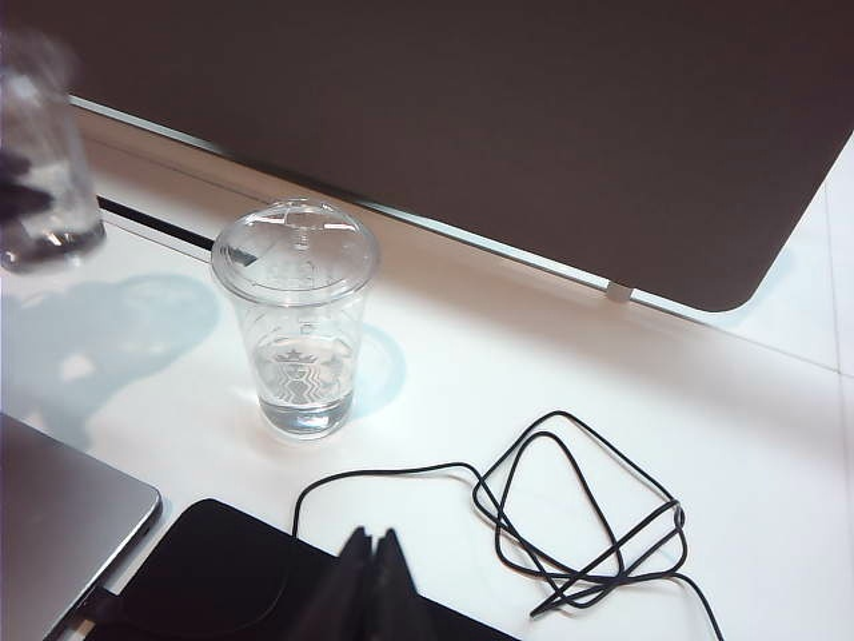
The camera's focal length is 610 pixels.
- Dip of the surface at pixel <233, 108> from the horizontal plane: 85 deg
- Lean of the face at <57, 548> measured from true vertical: 89 deg
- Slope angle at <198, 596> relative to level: 1 deg
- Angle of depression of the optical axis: 44 deg
